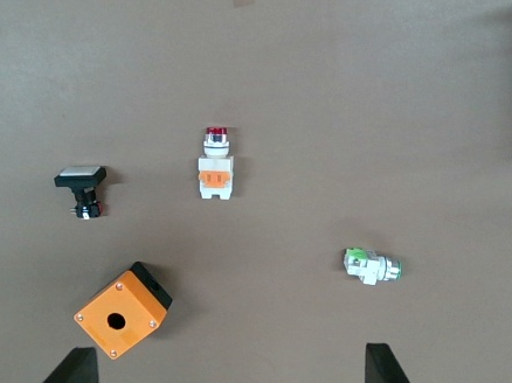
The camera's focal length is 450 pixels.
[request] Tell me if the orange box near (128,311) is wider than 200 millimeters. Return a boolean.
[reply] False
